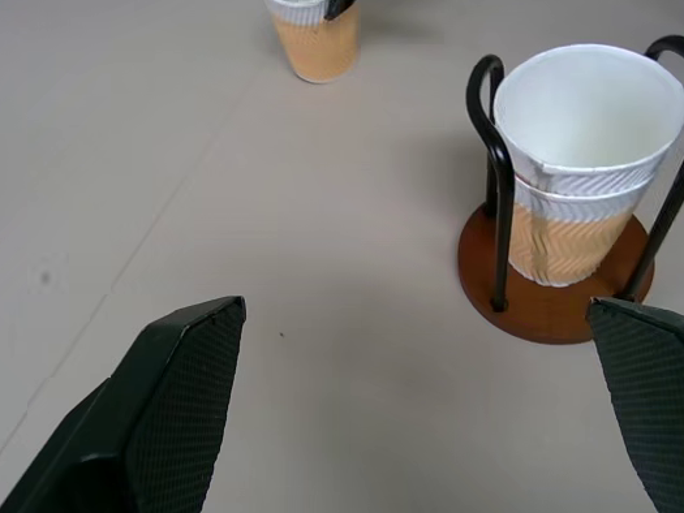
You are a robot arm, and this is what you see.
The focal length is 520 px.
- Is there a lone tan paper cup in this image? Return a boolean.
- true
